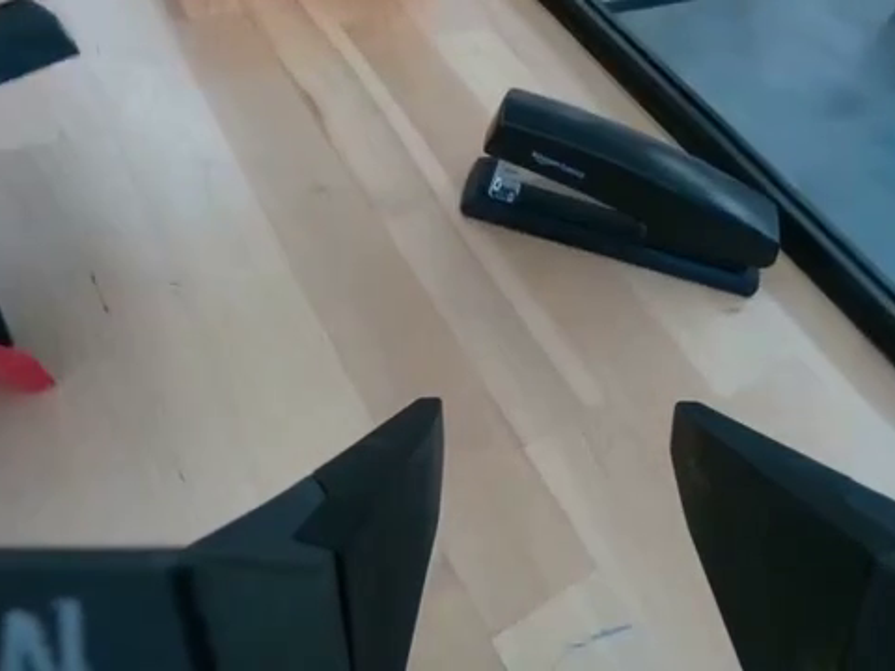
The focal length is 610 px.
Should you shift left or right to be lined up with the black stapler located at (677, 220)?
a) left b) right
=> b
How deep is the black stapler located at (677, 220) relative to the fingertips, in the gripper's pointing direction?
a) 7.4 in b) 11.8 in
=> a
